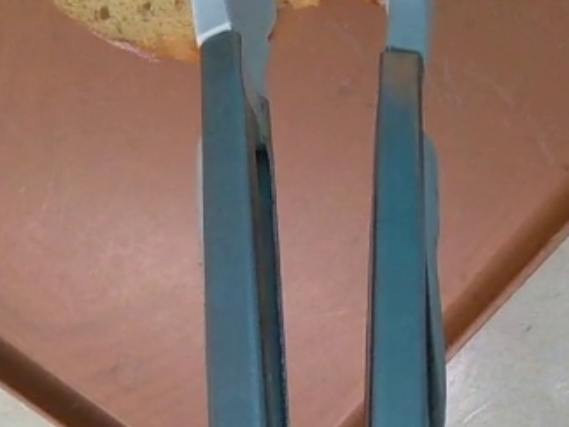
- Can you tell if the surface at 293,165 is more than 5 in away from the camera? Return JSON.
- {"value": true}
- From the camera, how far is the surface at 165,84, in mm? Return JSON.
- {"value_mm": 217}
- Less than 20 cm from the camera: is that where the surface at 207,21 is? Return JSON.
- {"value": true}
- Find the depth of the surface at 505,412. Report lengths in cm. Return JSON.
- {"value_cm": 22.5}
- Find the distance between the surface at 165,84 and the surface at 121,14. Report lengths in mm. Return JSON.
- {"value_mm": 31}
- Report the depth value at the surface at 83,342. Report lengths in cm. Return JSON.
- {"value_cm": 25.3}
